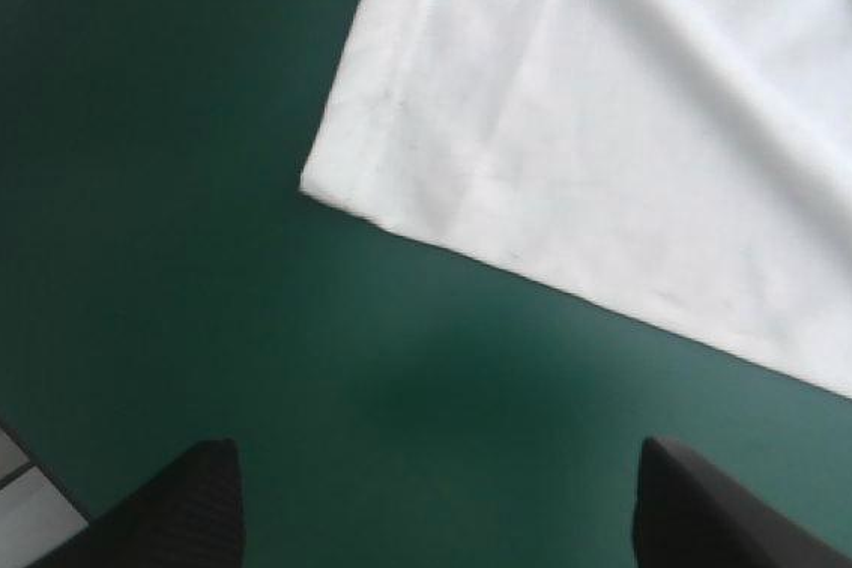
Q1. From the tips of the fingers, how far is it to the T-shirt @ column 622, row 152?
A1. roughly 14.4 centimetres

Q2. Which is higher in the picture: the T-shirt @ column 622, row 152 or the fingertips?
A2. the T-shirt @ column 622, row 152

